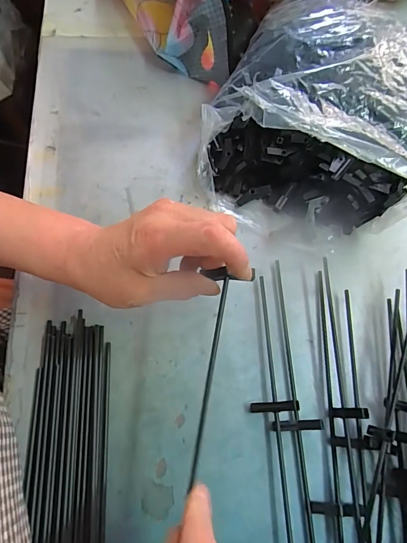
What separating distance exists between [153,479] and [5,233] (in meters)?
0.221

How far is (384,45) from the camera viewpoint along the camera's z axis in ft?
1.143

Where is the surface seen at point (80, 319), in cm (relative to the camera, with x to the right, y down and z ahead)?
(-11.2, 4.3, 32.9)

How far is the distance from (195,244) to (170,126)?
0.899 feet

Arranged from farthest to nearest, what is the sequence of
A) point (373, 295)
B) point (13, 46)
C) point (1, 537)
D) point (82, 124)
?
point (13, 46)
point (82, 124)
point (373, 295)
point (1, 537)

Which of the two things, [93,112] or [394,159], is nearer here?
[394,159]

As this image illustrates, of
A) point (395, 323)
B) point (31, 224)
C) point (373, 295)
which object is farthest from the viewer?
point (373, 295)

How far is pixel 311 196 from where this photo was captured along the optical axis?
15.22 inches

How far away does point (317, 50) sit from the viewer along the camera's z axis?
358 millimetres

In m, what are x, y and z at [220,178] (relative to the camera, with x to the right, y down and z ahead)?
(0.019, -0.105, 0.388)

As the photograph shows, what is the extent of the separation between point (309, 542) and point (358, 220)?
0.294m

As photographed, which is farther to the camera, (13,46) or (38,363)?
(13,46)

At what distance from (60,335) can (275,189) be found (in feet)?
0.869

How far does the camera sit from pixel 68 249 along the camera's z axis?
0.834 feet

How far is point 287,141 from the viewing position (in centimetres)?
37.1

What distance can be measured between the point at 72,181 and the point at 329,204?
0.939ft

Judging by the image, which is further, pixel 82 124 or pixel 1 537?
pixel 82 124

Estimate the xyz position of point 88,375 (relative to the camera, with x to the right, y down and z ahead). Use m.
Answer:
(-0.100, 0.089, 0.318)

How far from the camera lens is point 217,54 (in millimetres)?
414

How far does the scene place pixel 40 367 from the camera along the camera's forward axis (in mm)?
313

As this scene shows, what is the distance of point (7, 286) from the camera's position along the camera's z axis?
1.743 ft

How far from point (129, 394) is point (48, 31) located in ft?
1.614

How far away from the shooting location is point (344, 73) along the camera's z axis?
12.80 inches
